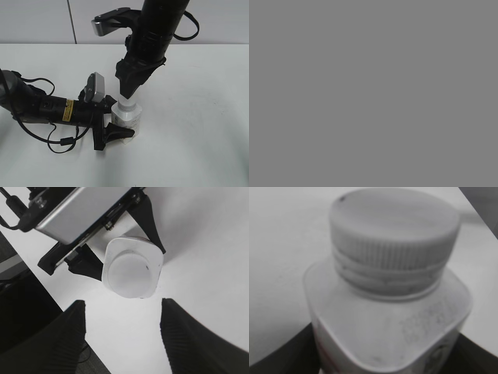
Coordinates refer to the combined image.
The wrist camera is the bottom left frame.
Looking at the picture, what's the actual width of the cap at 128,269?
Around 5.9 centimetres, I'd say.
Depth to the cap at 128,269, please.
It's about 16.9 centimetres away.
